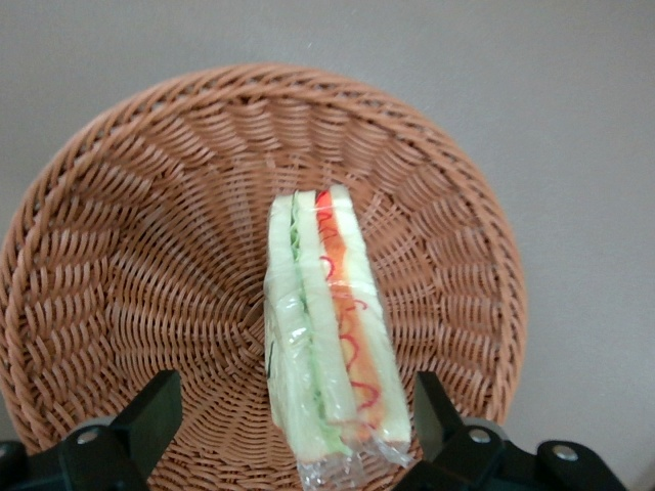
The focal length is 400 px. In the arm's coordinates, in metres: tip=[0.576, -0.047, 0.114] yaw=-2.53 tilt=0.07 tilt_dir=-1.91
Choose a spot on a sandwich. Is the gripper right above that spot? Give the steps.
Sandwich: pixel (328, 337)
Where the gripper would land: (300, 377)
Gap right in the image ~ 0.012 m
Gap up in the image ~ 0.014 m
Image right, in the arm's axes = (cos(yaw), sin(yaw)) = (cos(-2.53), sin(-2.53)) = (-0.819, -0.574)
Image up, in the arm's axes = (-sin(yaw), cos(yaw)) = (0.574, -0.819)
Move = gap right * image right + gap up * image up = 0.012 * (-0.819, -0.574) + 0.014 * (0.574, -0.819) = (-0.002, -0.018) m
Goal = tip + move = (0.576, -0.047) + (-0.002, -0.018) = (0.574, -0.065) m
Distance to move = sqrt((-0.002)**2 + (-0.018)**2) = 0.018 m
Lined up (within 0.02 m)? 0.018 < 0.02, so yes
